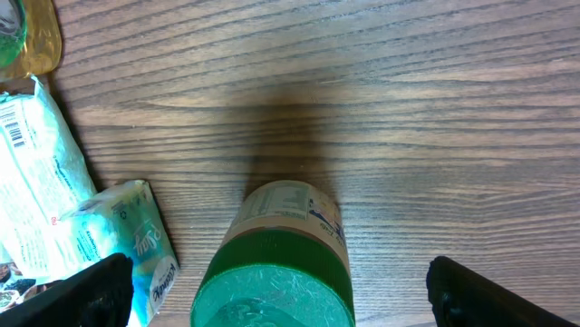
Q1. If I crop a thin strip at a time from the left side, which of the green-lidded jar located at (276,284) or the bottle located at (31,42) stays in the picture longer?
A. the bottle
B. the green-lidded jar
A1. B

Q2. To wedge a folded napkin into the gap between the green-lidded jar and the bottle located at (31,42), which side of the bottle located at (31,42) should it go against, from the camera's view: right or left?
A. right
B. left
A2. A

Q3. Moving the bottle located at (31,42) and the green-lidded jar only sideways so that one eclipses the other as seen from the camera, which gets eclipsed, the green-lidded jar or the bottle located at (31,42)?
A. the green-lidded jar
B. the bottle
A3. B

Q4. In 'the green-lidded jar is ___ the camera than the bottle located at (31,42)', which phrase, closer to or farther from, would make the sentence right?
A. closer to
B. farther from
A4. A

